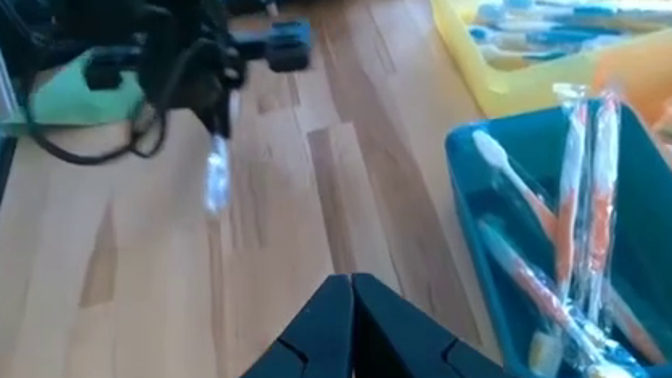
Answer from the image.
**From the camera's viewpoint, is the surface at (317, 322) closer in than the surface at (476, 36)? Answer yes or no.**
Yes.

**how much behind the surface at (444, 164) is the surface at (76, 73)**
14.6cm.

**What's the camera's distance to the surface at (399, 113)?**
48.6cm.

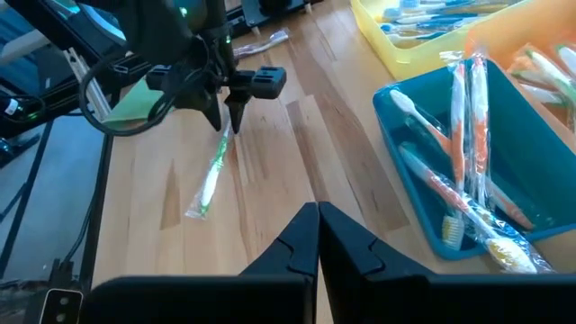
**From the camera's viewpoint, is the surface at (350, 300) closer in than the surface at (281, 82)? Answer yes or no.**
Yes.

**how much behind the surface at (556, 191) is the surface at (25, 107)**
36.8cm.

**What's the camera's distance to the surface at (437, 229)?**
28.0cm.

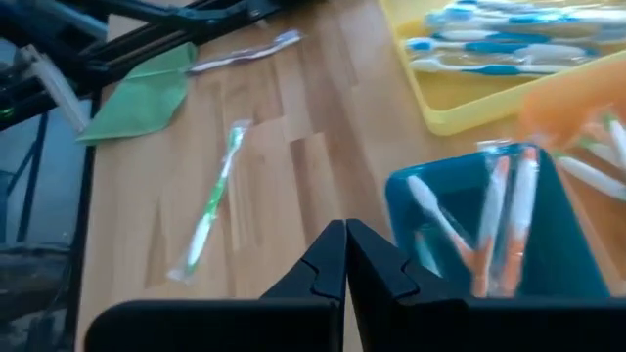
**From the camera's viewpoint, is the surface at (474, 145) closer in than the surface at (523, 158)? Answer yes or no.**
No.

**What's the camera's distance to the surface at (457, 242)?**
25.2cm.

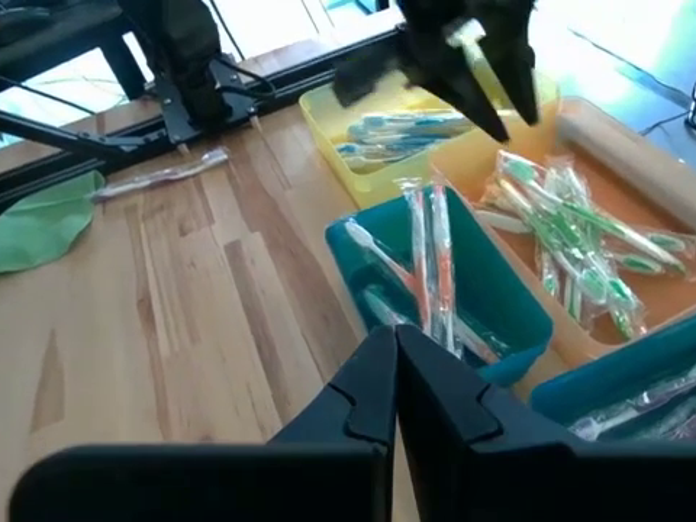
**From the camera's viewpoint, is the surface at (672, 163) closer in than the surface at (279, 86)? Answer yes or no.**
Yes.

**What's the camera's distance to the surface at (589, 132)?**
49.0cm.

